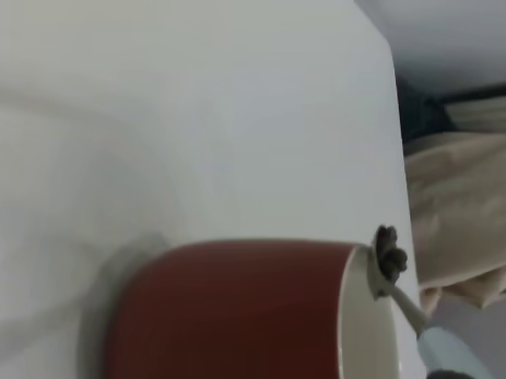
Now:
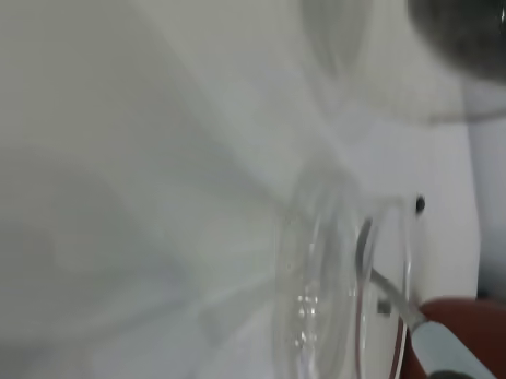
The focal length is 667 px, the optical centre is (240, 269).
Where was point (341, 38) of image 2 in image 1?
out of view
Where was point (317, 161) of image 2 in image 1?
out of view
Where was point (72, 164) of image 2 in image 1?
out of view
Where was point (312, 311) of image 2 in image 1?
out of view
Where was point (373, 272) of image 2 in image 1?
out of view
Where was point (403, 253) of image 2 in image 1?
[29, 231]
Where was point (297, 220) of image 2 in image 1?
out of view
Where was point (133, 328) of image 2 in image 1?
out of view
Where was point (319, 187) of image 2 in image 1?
out of view
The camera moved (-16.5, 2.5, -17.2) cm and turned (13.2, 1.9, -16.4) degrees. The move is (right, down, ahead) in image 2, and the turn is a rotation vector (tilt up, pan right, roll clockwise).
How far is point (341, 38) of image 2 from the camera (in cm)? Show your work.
In image 1: out of view, so can't triangulate
Depth by eye ≈ 22.5 cm
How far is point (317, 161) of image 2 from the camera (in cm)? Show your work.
In image 1: out of view, so can't triangulate
Depth by eye ≈ 21.6 cm
